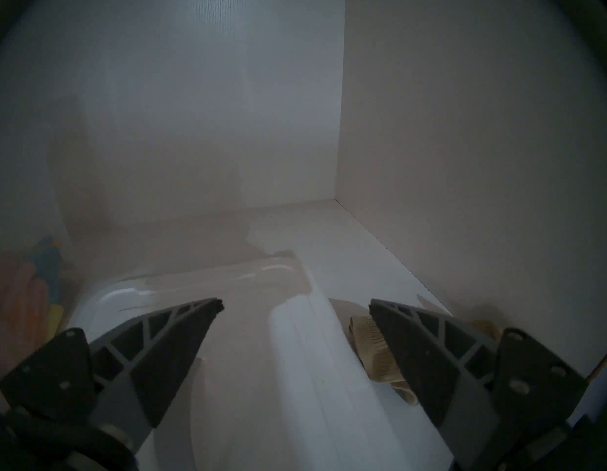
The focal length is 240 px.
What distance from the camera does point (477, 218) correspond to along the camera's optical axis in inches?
8.93

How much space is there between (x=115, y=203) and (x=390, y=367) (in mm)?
534

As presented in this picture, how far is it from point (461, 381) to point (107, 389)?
0.294 ft

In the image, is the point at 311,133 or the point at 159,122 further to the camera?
the point at 311,133

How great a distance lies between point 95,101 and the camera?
1.077 ft

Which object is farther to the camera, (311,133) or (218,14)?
(311,133)

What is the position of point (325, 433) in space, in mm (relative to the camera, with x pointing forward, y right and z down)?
(162, 17, 150)

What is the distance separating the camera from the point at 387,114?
13.13 inches

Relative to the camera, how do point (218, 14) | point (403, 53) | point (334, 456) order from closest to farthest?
point (334, 456) < point (403, 53) < point (218, 14)

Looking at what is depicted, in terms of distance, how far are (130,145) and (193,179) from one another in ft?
0.421

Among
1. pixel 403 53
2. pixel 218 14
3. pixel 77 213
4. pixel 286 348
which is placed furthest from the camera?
pixel 77 213

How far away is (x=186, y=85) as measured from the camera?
36.9 cm

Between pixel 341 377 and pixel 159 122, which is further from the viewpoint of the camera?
pixel 159 122

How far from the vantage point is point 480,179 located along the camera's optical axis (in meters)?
0.215

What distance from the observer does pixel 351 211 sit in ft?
1.631

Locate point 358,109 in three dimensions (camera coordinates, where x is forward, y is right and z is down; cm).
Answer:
(40.6, 9.7, -22.2)

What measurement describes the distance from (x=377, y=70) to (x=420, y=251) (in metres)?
0.274

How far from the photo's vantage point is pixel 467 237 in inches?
9.56

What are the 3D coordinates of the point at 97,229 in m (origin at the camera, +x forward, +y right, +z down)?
(0.438, -0.430, -0.012)

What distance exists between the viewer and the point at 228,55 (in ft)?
1.194

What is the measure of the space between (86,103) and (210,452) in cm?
52.5

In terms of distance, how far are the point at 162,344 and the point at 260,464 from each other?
5.80 inches

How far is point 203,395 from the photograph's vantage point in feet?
0.601
